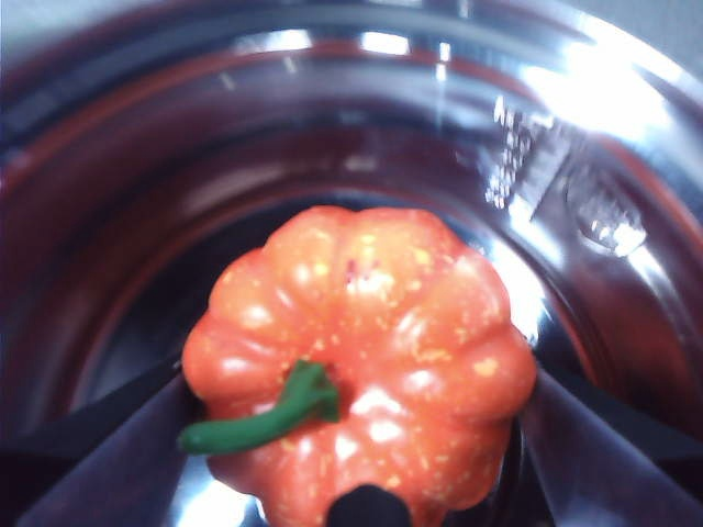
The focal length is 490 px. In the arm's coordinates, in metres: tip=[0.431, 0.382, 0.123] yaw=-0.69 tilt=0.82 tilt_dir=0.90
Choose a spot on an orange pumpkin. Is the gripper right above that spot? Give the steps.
Orange pumpkin: pixel (363, 351)
Spot straight below the gripper: (360, 357)
Gap right in the picture ~ 0.001 m
Gap up in the picture ~ -0.006 m
Picture right, in the arm's axes = (cos(yaw), sin(yaw)) = (cos(-0.69), sin(-0.69)) = (0.771, -0.637)
Picture up, in the arm's axes = (-sin(yaw), cos(yaw)) = (0.637, 0.771)
Move = gap right * picture right + gap up * picture up = 0.001 * (0.771, -0.637) + (-0.006) * (0.637, 0.771) = (-0.003, -0.005) m
Target = tip + move = (0.431, 0.382) + (-0.003, -0.005) = (0.428, 0.377) m
Distance to move = sqrt((-0.003)**2 + (-0.005)**2) = 0.006 m
Lined up (within 0.02 m)? 0.006 < 0.02, so yes
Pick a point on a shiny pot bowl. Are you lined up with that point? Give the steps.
Shiny pot bowl: pixel (331, 99)
Spot straight below the gripper: (360, 357)
Gap right in the picture ~ -0.011 m
Gap up in the picture ~ 0.081 m
Picture right, in the arm's axes = (cos(yaw), sin(yaw)) = (cos(-0.69), sin(-0.69)) = (0.771, -0.637)
Picture up, in the arm's axes = (-sin(yaw), cos(yaw)) = (0.637, 0.771)
Move = gap right * picture right + gap up * picture up = -0.011 * (0.771, -0.637) + 0.081 * (0.637, 0.771) = (0.043, 0.069) m
Target = tip + move = (0.431, 0.382) + (0.043, 0.069) = (0.474, 0.451) m
Distance to move = sqrt(0.043**2 + 0.069**2) = 0.081 m
Lined up (within 0.02 m)? 0.081 >= 0.02, so no
